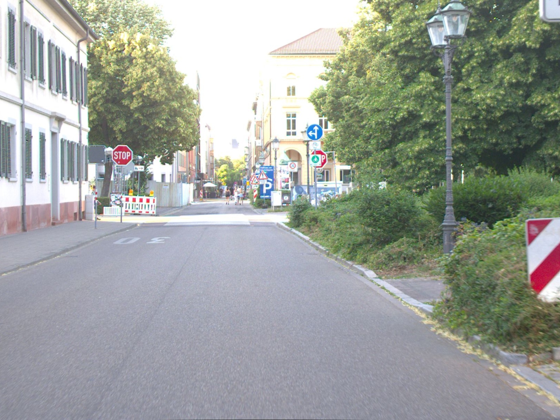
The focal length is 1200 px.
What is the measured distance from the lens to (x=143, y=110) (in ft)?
229

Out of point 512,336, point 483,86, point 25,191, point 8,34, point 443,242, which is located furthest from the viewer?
point 483,86

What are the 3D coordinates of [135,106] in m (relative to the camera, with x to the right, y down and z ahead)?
(-9.11, -6.47, 75.42)

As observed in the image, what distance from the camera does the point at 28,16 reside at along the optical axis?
123 ft

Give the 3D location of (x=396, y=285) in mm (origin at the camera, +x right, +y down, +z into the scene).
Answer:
(1800, 1167, 18655)

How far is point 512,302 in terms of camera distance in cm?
1085

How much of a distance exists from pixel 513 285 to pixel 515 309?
477 millimetres

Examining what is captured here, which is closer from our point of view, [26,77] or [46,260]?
[46,260]

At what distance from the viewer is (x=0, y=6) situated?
33114 millimetres

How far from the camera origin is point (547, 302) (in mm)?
10783

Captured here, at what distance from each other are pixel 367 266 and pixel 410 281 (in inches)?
114

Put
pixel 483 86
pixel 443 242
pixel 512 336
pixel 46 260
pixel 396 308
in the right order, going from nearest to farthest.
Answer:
pixel 512 336 → pixel 396 308 → pixel 443 242 → pixel 46 260 → pixel 483 86

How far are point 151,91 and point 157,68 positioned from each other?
1493 mm

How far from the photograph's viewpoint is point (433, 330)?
13.1 metres

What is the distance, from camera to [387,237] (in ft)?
72.8

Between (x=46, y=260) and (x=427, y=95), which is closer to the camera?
(x=46, y=260)

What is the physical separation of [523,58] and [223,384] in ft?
110

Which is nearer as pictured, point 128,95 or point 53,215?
point 53,215

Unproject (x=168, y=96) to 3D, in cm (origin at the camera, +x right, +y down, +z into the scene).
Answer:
(-631, -641, 6806)

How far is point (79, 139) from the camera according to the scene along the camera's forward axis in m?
49.0

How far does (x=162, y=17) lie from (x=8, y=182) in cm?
4122

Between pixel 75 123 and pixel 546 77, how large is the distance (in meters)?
17.9

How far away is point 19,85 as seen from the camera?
35704 millimetres
